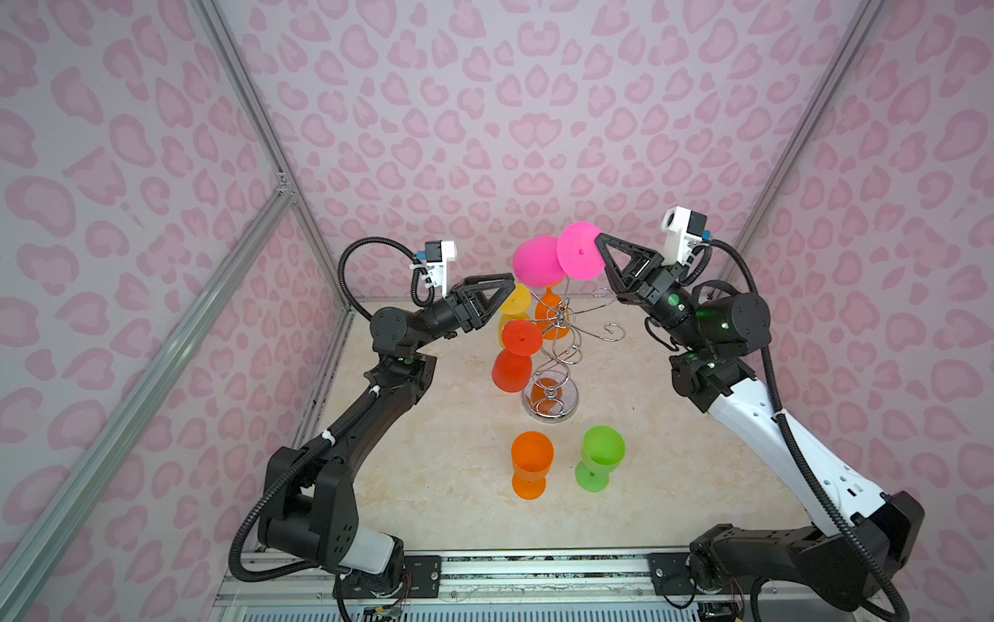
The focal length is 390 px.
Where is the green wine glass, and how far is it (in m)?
(603, 448), 0.798 m
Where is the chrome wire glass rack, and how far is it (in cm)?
(551, 396), 98.6 cm
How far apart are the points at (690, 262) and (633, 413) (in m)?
0.545
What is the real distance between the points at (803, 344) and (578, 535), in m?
0.689
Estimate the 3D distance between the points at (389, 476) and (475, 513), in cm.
21.5
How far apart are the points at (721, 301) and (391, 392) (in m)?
0.456
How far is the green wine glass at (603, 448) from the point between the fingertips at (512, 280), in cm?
41.3
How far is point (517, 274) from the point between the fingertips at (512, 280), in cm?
3.6
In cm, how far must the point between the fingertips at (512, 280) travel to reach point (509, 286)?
3.8
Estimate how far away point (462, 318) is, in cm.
58.7
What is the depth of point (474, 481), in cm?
87.1
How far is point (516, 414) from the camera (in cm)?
97.7
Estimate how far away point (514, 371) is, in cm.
81.4
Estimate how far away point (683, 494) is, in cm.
85.2
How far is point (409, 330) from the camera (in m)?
0.553
